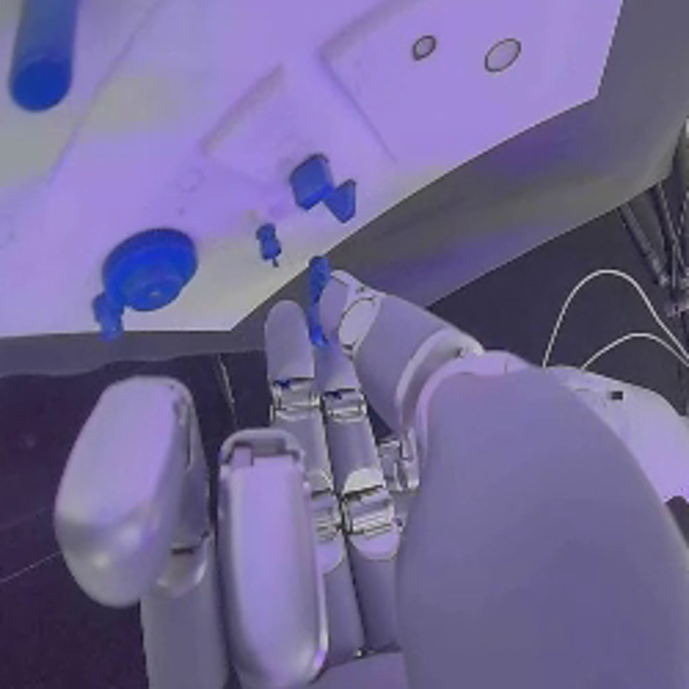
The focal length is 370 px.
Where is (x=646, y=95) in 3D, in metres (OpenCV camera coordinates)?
(0.250, -0.196, 0.237)

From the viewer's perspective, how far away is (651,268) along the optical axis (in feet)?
1.798

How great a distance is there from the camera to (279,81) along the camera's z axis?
0.160m

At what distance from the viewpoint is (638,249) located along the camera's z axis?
56.5cm

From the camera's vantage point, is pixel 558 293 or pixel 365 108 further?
pixel 558 293

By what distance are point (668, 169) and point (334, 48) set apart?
23.94 inches

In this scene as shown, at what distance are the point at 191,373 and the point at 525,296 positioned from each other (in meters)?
0.765

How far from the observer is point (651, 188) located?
564 mm

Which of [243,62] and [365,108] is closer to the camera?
[243,62]

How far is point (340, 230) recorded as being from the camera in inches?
12.49

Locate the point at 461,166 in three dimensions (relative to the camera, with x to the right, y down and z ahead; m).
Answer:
(0.091, -0.120, 0.289)

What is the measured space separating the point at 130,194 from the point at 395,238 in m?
0.262

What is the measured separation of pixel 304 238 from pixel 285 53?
161 millimetres

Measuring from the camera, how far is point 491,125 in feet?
0.796

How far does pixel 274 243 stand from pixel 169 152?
0.086m

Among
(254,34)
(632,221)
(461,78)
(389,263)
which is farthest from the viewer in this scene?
(632,221)

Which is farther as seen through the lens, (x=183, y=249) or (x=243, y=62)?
(x=183, y=249)

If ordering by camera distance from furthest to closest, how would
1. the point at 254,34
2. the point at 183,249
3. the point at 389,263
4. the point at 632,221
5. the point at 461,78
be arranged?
1. the point at 632,221
2. the point at 389,263
3. the point at 183,249
4. the point at 461,78
5. the point at 254,34

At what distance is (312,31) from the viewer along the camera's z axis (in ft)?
0.465

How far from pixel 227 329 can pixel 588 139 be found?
0.403 metres

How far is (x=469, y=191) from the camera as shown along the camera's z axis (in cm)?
34.2

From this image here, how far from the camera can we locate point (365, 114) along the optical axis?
0.195 metres

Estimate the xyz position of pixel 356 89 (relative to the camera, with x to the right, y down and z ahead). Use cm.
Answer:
(0.2, -10.3, 17.7)
